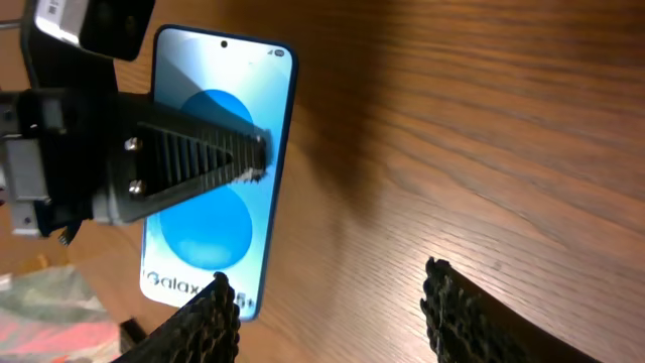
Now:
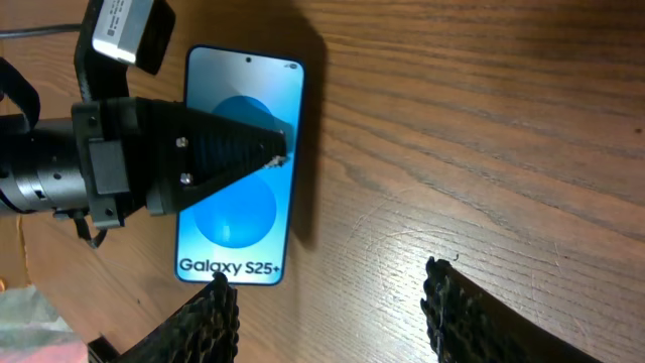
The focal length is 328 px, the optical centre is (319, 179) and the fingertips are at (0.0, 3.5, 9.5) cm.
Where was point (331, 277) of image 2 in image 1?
[362, 278]
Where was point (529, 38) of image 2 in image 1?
[593, 43]
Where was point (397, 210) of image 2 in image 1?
[436, 214]
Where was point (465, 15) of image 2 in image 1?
[521, 17]
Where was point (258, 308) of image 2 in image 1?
[285, 303]
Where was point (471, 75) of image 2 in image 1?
[525, 79]
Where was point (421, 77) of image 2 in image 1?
[471, 80]
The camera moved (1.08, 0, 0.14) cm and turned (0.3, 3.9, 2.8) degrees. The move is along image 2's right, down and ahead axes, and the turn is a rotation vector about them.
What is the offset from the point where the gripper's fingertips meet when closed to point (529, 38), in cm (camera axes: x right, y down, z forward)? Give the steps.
Match in image 1: (593, 43)
Lens distortion: small
With the camera's turn undone = (593, 43) rotated by (-0.3, -3.9, -2.8) degrees = (550, 40)
Parallax in x = 550 - 529 = 21 px
Pixels from centre = 550 - 319 = 231 px
Depth = (focal length * move right - pixels from centre * move ahead) / parallax = (328 * 1.08 - 231 * 0.14) / 21 = (354.24 - 32.34) / 21 = 321.9 / 21 = 15.3 cm
Right of the camera ~ 9.9 cm
Down from the camera ~ -6.7 cm
From the fingertips = (right, down, depth) - fingertips = (9.9, -6.7, 15.3) - (0.0, 3.5, 9.5) = (9.9, -10.2, 5.8) cm
Between the fingers? no
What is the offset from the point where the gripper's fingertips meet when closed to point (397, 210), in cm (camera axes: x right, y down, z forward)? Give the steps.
Match in image 1: (436, 214)
Lens distortion: small
With the camera's turn undone = (436, 214) rotated by (-0.3, -3.9, -2.8) degrees = (413, 210)
Parallax in x = 413 - 397 = 16 px
Pixels from centre = 413 - 319 = 94 px
Depth = (focal length * move right - pixels from centre * move ahead) / parallax = (328 * 1.08 - 94 * 0.14) / 16 = (354.24 - 13.16) / 16 = 341.08 / 16 = 21.3 cm
Right of the camera = (x - centre x) * depth / focal length = (397 - 319) * 21.3 / 328 = 5.1 cm
Down from the camera = (y - centre y) * depth / focal length = (210 - 179) * 21.3 / 328 = 2.0 cm
From the fingertips = (right, down, depth) - fingertips = (5.1, 2.0, 21.3) - (0.0, 3.5, 9.5) = (5.1, -1.5, 11.8) cm
Between the fingers? no
